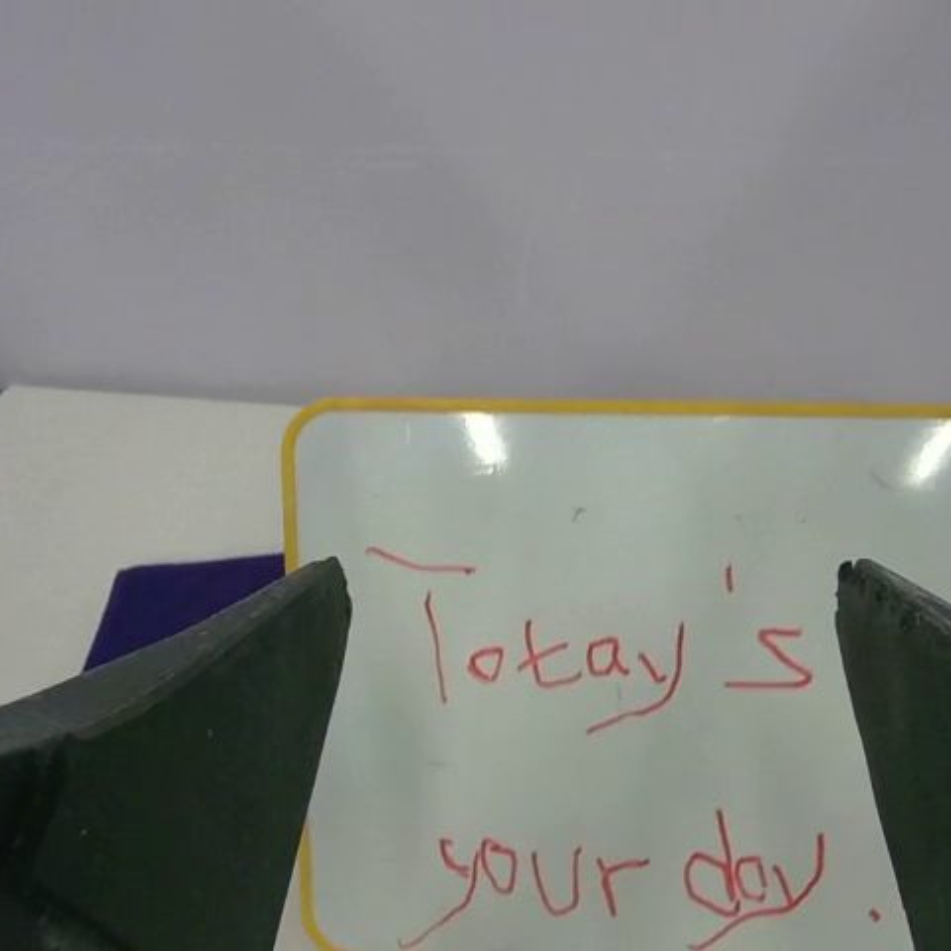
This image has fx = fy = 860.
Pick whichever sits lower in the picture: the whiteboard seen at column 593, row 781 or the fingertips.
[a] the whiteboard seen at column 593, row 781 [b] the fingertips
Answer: [a]
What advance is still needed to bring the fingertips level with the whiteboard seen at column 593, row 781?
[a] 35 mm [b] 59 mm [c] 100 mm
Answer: [b]
